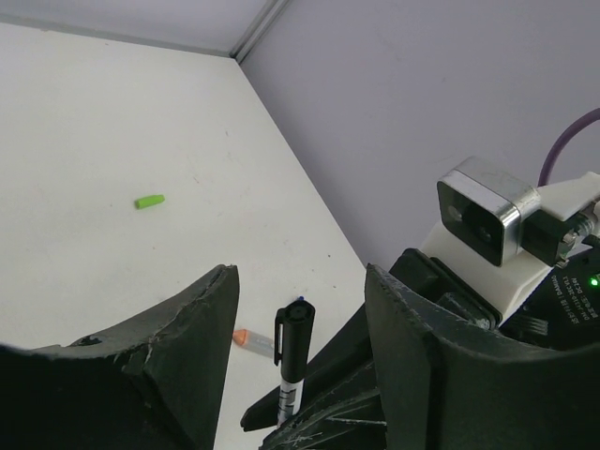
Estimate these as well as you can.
Input: How far does the black pen cap located at [294, 321] sit from the gripper fingertips, in mm? Roughly is fine. Return JSON.
Output: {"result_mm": 20}
